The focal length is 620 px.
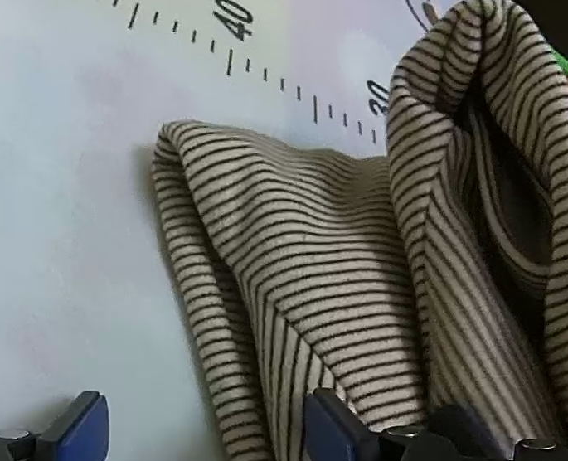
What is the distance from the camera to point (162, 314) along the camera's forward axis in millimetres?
194

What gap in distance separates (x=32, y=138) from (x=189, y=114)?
0.071 metres

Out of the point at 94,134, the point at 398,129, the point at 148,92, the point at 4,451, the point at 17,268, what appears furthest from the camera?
the point at 148,92

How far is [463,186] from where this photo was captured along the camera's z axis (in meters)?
0.187

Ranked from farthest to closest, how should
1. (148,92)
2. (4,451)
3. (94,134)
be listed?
(148,92), (94,134), (4,451)

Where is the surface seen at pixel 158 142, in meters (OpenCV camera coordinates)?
(-0.044, -0.032, 0.217)

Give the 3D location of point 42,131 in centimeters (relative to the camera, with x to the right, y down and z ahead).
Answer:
(-8.3, -3.5, 20.2)

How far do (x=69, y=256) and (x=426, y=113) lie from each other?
119mm

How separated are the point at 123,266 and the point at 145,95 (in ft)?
0.263

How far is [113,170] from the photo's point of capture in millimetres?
212

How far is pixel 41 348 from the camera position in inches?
6.39

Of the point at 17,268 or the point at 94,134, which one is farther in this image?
the point at 94,134

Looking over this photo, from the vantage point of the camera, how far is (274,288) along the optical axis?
0.559ft

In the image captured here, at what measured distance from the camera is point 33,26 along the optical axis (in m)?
0.224

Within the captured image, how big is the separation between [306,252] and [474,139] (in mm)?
64

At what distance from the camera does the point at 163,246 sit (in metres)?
0.208

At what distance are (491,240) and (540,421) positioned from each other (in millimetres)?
57

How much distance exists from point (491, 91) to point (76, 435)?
0.496ft

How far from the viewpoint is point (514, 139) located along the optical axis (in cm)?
17.7

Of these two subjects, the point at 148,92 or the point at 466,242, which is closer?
the point at 466,242

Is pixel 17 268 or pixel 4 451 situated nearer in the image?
pixel 4 451

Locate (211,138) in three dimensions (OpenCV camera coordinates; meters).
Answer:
(-0.024, -0.031, 0.206)

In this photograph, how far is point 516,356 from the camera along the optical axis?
0.546 ft
